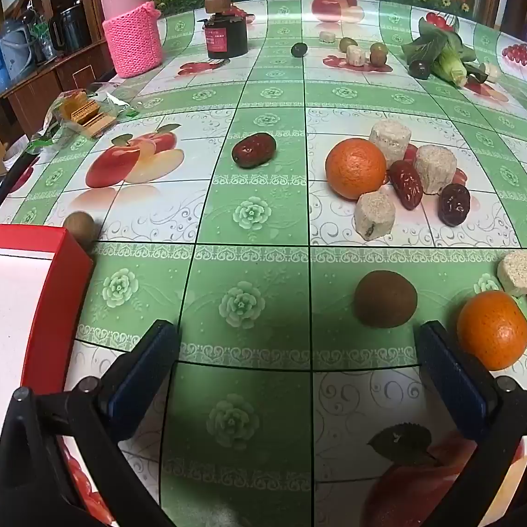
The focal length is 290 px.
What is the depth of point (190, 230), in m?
0.143
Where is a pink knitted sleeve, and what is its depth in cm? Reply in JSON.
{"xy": [131, 36], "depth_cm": 25.5}
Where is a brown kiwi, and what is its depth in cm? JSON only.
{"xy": [384, 299], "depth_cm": 10.2}
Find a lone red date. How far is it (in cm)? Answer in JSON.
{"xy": [254, 149], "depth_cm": 16.1}
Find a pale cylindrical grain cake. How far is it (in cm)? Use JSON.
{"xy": [519, 272], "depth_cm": 11.3}
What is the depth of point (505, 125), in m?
0.234
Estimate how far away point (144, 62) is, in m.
0.294
